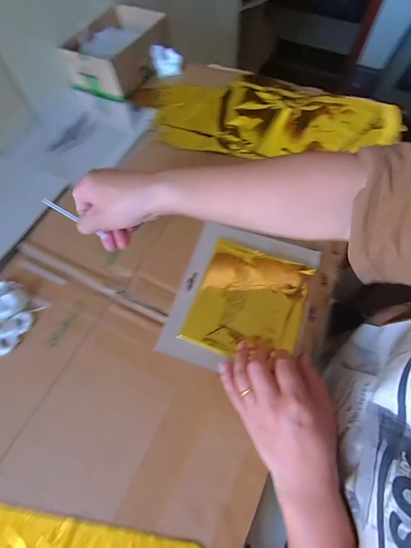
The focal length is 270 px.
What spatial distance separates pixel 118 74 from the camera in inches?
19.35

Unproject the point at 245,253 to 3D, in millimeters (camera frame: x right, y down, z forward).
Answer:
(55, -28, 376)

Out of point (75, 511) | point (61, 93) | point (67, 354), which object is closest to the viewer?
point (75, 511)

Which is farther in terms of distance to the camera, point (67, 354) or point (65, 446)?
point (67, 354)

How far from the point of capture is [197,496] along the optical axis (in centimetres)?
26.5

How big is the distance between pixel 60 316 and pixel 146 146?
0.31 metres

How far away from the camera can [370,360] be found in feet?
1.05

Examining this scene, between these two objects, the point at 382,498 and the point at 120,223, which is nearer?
the point at 382,498

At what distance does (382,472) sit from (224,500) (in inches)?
5.90

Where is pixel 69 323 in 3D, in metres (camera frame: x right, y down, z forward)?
(-0.172, 0.063, 0.342)

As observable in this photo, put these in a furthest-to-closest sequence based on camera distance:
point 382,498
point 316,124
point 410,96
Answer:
point 410,96 > point 316,124 > point 382,498

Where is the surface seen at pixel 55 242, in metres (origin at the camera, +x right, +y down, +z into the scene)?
(-0.221, -0.046, 0.398)

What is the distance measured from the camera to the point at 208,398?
1.006ft

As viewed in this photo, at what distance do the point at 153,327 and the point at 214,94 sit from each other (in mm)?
460

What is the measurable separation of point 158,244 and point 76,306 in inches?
5.28

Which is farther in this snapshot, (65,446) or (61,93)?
(61,93)

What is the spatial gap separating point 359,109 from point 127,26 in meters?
0.49

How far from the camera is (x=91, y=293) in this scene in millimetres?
358

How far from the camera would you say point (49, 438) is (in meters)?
0.28

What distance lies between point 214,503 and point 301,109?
600 mm

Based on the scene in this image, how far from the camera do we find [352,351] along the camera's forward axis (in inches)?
14.05

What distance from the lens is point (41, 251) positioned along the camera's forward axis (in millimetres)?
391

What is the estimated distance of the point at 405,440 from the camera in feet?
0.67
